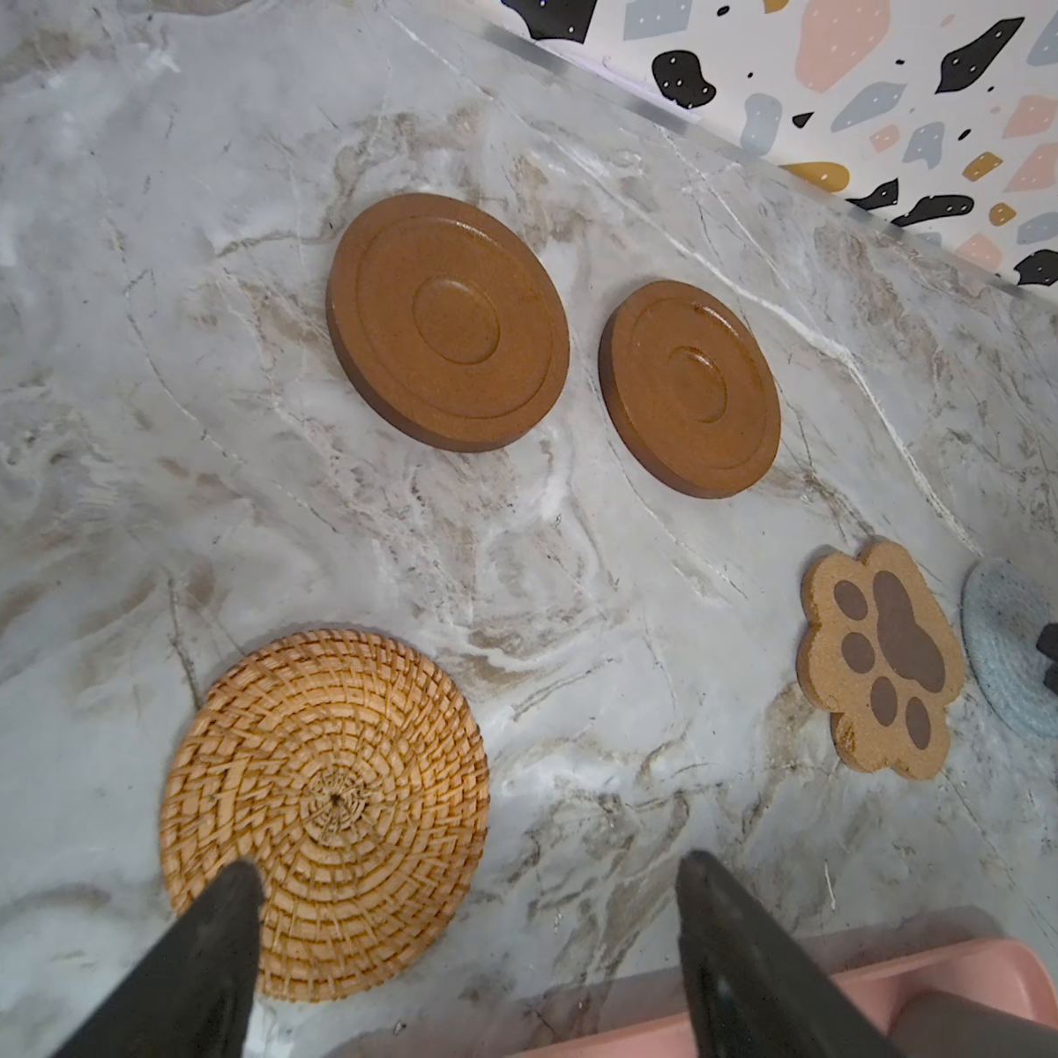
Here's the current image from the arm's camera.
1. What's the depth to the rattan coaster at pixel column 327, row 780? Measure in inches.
7.7 in
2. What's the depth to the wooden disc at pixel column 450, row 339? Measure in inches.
9.9 in
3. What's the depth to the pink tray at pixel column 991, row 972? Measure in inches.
11.4 in
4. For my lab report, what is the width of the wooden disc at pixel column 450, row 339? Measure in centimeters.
10.7 cm
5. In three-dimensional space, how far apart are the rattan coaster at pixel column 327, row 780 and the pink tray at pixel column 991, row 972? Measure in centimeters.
34.1 cm
